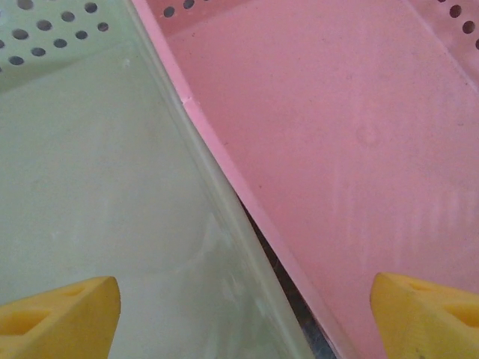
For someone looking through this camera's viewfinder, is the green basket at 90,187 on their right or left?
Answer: left
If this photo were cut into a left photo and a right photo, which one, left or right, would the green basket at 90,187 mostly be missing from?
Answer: right
